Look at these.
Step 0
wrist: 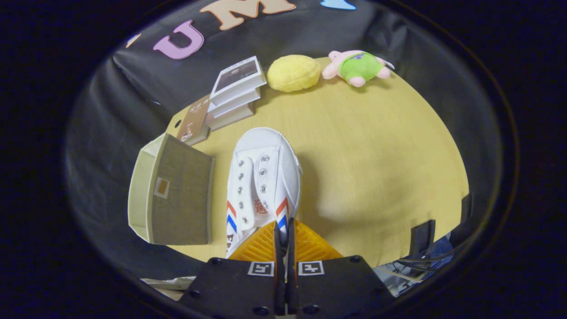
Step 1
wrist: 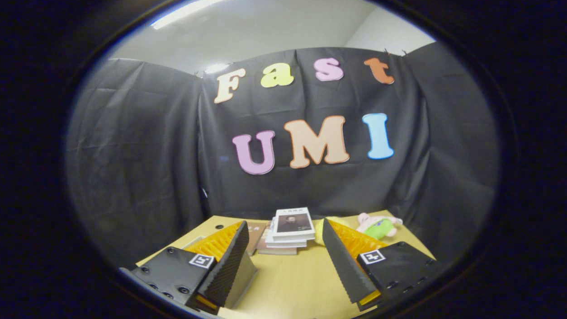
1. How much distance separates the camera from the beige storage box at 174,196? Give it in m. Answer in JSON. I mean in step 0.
{"estimate_m": 0.237}
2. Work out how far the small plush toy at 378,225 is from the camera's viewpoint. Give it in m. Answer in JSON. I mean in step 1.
{"estimate_m": 0.445}
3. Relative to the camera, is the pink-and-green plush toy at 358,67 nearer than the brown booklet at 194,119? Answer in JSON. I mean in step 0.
{"estimate": true}
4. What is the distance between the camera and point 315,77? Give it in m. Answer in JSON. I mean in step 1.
{"estimate_m": 0.838}
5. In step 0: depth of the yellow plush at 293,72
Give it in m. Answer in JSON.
{"estimate_m": 0.337}
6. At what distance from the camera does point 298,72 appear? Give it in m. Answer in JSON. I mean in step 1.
{"estimate_m": 0.855}
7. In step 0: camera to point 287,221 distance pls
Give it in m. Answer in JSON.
{"estimate_m": 0.125}
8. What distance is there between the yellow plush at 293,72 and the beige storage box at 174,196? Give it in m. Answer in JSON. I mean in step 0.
{"estimate_m": 0.448}
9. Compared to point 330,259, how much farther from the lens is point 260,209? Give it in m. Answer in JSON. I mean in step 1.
{"estimate_m": 0.600}
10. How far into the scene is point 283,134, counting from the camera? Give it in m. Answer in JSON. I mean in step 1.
{"estimate_m": 0.930}
